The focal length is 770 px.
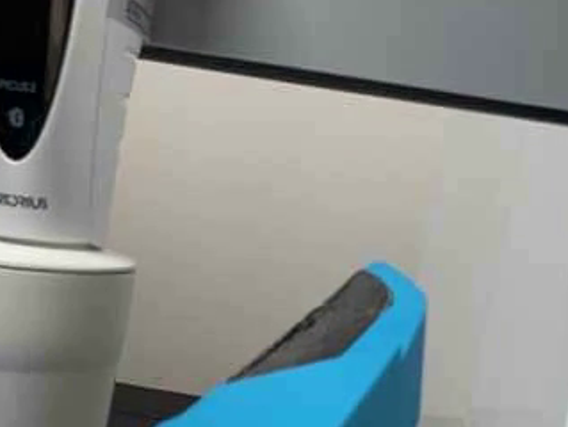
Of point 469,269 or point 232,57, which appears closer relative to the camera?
point 232,57

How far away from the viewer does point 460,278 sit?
0.443 meters

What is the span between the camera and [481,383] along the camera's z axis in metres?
0.367

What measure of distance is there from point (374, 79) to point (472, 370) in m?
0.247

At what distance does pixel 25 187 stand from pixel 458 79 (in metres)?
0.094

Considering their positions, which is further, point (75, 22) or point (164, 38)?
point (164, 38)

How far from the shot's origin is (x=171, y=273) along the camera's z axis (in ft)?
2.728

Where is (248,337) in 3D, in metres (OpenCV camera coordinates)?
(-0.036, 0.128, 0.814)

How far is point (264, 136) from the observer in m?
0.780

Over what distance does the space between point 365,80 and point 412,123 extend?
0.573 meters

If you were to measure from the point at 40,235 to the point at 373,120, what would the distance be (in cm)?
61.2

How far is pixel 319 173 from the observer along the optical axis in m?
0.770

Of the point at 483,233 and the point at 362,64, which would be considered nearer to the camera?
the point at 362,64

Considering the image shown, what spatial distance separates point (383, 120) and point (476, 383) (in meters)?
0.412

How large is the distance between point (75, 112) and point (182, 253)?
26.36 inches

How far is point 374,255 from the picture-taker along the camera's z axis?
2.515 ft

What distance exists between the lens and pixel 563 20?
6.73 inches

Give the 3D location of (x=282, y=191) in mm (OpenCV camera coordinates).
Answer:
(-2, -22, 783)

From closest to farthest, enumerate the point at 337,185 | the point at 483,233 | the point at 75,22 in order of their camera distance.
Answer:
the point at 75,22 < the point at 483,233 < the point at 337,185

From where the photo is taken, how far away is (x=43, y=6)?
0.160 meters

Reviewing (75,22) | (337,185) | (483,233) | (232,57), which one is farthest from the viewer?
(337,185)

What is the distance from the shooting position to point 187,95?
0.796 meters

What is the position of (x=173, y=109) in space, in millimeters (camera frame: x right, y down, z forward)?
(-109, -105, 802)
